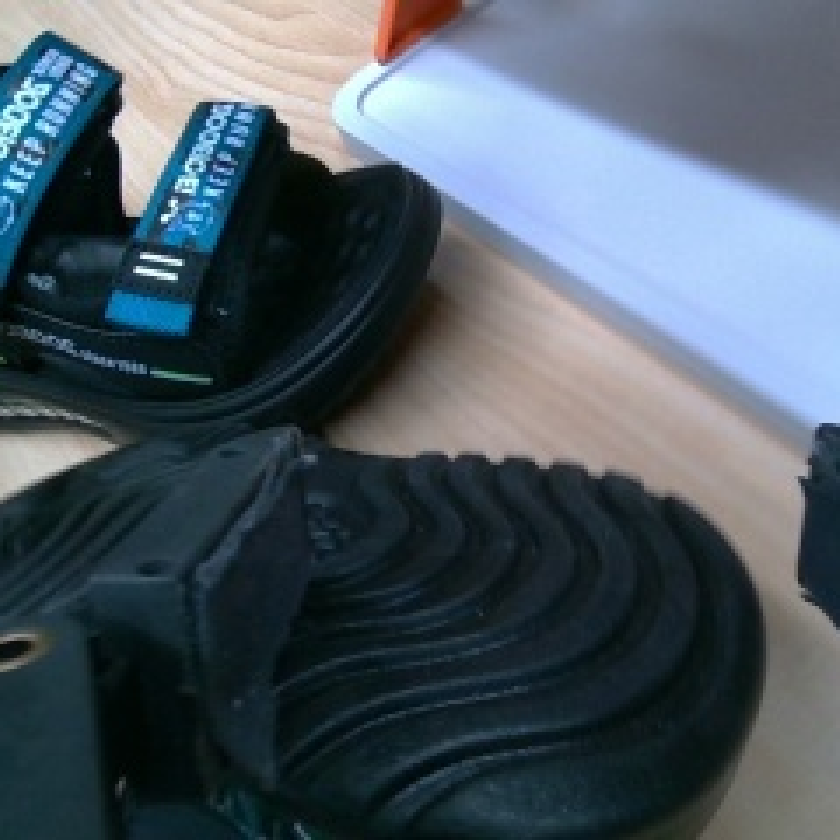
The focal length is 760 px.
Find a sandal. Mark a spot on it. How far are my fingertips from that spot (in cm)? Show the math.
Where the fingertips would meet: at (549, 464), depth: about 11.2 cm
Sandal: at (204, 313), depth: about 17.5 cm
Ahead = object depth - fingertip depth = 17.5 - 11.2 = 6.3 cm
Right of the fingertips: about -7.4 cm
Down from the fingertips: about -3.1 cm
Distance = sqrt(ahead^2 + right^2 + down^2) = sqrt(6.3^2 + (-7.4)^2 + (-3.1)^2) = 10.2 cm
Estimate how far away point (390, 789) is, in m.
0.092
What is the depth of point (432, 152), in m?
0.250
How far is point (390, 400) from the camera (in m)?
0.210
